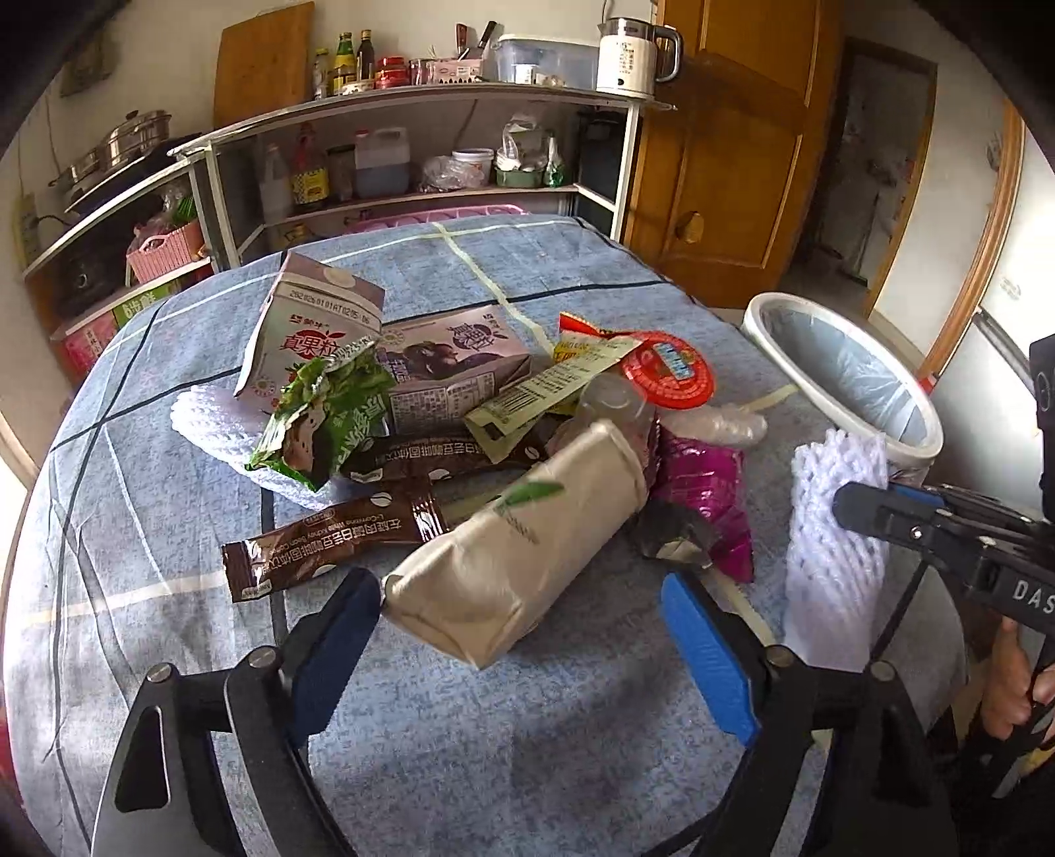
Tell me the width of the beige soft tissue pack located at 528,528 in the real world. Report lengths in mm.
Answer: 33 mm.
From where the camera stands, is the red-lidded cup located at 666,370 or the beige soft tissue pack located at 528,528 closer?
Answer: The beige soft tissue pack.
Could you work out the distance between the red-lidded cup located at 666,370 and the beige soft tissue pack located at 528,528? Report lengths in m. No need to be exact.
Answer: 0.10 m.
